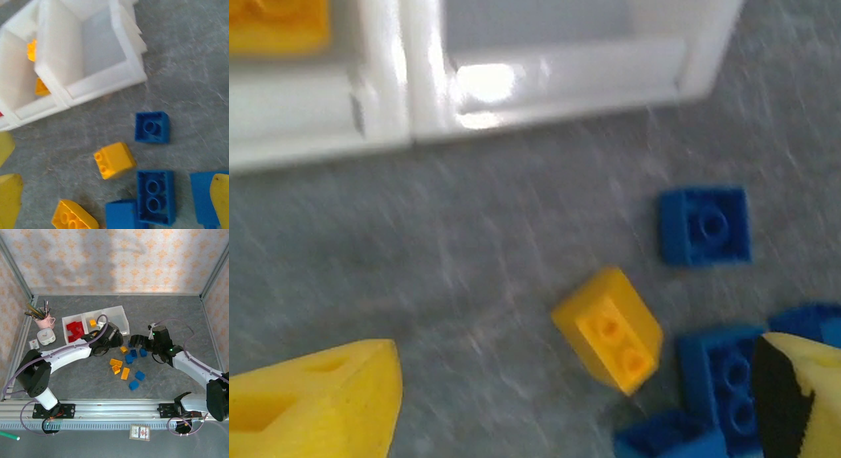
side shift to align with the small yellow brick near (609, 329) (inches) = right: 0.5
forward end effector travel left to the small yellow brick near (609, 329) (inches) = 2.9
